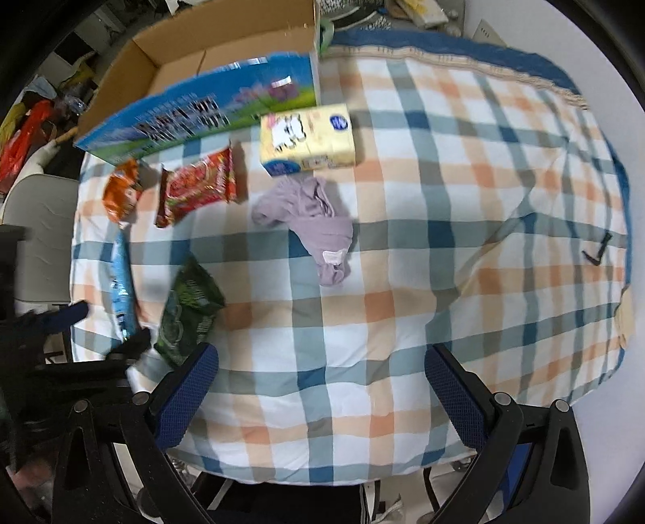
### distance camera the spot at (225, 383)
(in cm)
21.3

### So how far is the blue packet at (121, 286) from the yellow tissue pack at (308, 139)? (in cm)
27.0

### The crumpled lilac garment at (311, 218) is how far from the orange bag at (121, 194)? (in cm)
25.4

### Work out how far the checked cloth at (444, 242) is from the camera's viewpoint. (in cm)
22.4

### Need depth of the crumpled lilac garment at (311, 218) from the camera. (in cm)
22.9

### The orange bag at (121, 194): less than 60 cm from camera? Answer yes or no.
yes

